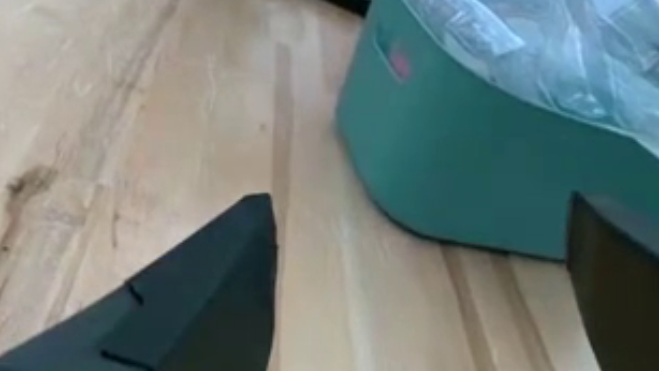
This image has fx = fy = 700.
Question: distance camera the surface at 18,28
Report lengths in metres. No need to be exact. Tell me briefly.
Answer: Around 0.44 meters.

Question: Work out whether the surface at 20,144 or the surface at 110,350 is the more distant one. Tell me briefly.
Answer: Probably the surface at 20,144.

Question: How far does the camera sit from the surface at 247,271, in metres? No need to be exact. Tell me briefly.
Answer: About 0.09 meters from the camera.

Question: What's the distance to the surface at 507,142 from the camera position, in metres? No need to be exact. Answer in a sentence.
Answer: It's about 0.40 meters away.

Question: How far is the surface at 114,37 from me, looking through this camera, in metres? No need to be exact. Answer in a sentence.
Answer: The camera is 0.49 meters from the surface at 114,37.

Question: In this image, is the surface at 54,106 over 1 meter away from the camera? Reply YES or NO.
Answer: NO.

Question: Between the surface at 18,28 and the surface at 110,350, what's the distance, in metres? No need to be exact. Tell me briefly.
Answer: Roughly 0.43 meters.

